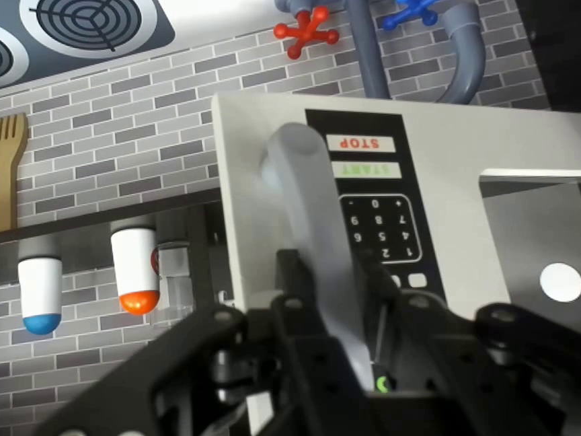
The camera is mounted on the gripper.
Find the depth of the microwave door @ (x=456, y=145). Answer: Approximately 8.9 inches
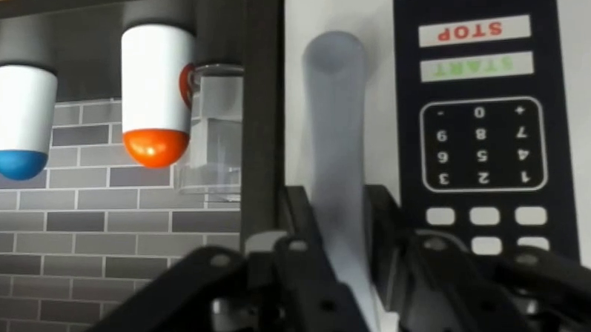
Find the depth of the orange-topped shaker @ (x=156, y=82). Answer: Approximately 9.2 inches
